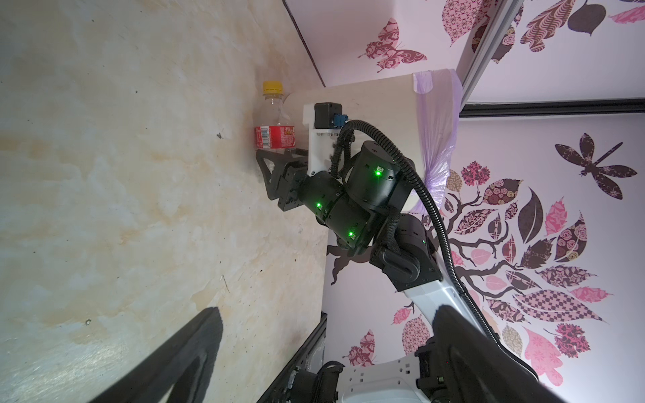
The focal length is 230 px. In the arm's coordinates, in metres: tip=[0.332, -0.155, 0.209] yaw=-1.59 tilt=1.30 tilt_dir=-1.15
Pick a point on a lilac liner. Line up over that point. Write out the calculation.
Lilac liner: pixel (437, 115)
Where the gripper would land: (41, 270)
Gap right in the picture ≈ 0.266 m
Gap up in the picture ≈ 0.141 m
Picture right, in the arm's axes = (cos(yaw), sin(yaw)) = (cos(-1.59), sin(-1.59)) = (-0.019, -1.000)
Picture up, in the arm's axes = (-sin(yaw), cos(yaw)) = (1.000, -0.019)
Move = gap right * picture right + gap up * picture up = 0.266 * (-0.019, -1.000) + 0.141 * (1.000, -0.019) = (0.136, -0.269) m
Goal = tip + move = (0.332, -0.155) + (0.136, -0.269) = (0.468, -0.424) m
Length of the move = sqrt(0.136^2 + (-0.269)^2) = 0.301 m
Lined up before the move (within 0.02 m)? 0.301 >= 0.02, so no
